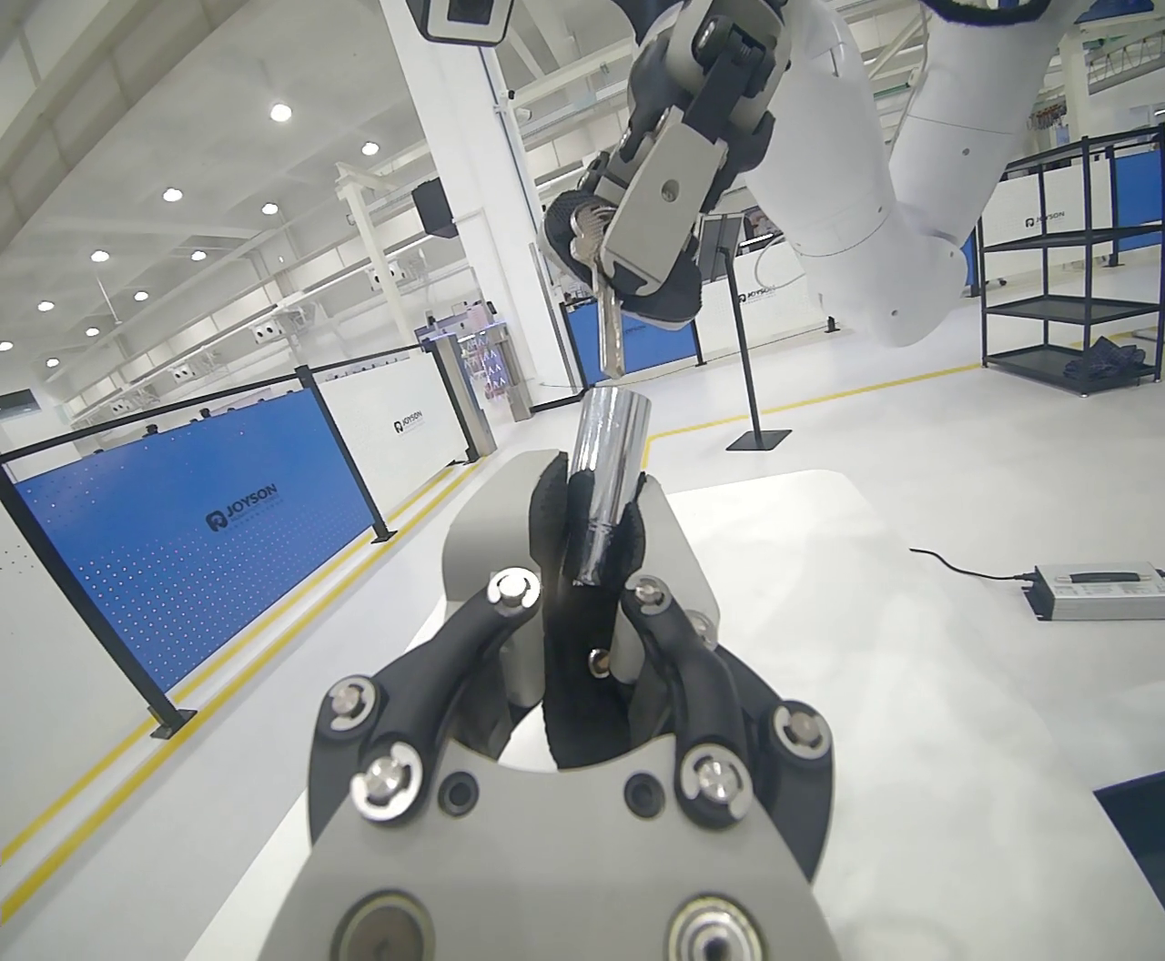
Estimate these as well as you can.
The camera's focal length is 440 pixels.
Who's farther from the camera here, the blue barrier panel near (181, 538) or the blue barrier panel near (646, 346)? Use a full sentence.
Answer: Depth comparison of the blue barrier panel near (181, 538) and the blue barrier panel near (646, 346): the farther is the blue barrier panel near (646, 346).
